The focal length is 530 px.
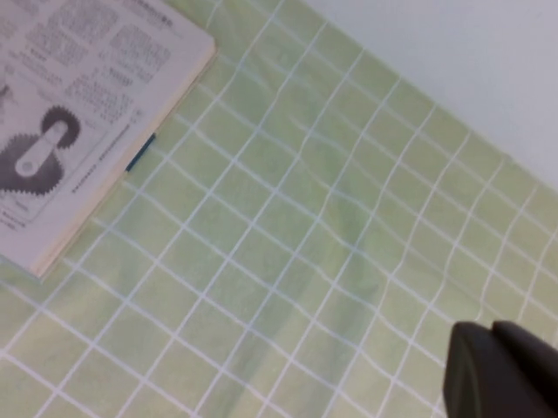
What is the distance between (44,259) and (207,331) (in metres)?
0.137

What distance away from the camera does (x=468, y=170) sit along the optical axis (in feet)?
1.853

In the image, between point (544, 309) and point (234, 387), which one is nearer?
point (234, 387)

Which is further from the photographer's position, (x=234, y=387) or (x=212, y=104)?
(x=212, y=104)

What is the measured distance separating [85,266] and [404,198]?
0.308m

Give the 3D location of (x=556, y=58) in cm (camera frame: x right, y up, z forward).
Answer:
(24.2, 14.0, 46.1)

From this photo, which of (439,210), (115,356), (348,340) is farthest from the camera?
(439,210)

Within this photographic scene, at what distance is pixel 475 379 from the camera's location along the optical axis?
93 mm

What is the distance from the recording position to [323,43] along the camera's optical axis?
0.545 m

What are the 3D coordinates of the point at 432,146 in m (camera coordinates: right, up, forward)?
(0.163, 0.078, 0.559)

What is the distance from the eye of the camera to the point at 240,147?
0.491m

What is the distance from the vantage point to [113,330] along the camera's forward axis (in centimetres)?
41.1

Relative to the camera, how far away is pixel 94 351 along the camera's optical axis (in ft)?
1.322

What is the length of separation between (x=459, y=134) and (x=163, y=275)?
1.138 ft

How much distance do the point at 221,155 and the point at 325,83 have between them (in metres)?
0.140

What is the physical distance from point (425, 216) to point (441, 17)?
0.615ft

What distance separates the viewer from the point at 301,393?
1.455 ft

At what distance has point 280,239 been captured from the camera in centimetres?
47.8

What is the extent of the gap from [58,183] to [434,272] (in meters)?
0.349

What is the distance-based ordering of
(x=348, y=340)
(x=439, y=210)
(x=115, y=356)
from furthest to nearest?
(x=439, y=210) > (x=348, y=340) > (x=115, y=356)

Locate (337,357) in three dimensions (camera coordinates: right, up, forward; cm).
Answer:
(5.2, -11.9, 46.1)

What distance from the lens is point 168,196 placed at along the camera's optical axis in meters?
0.455
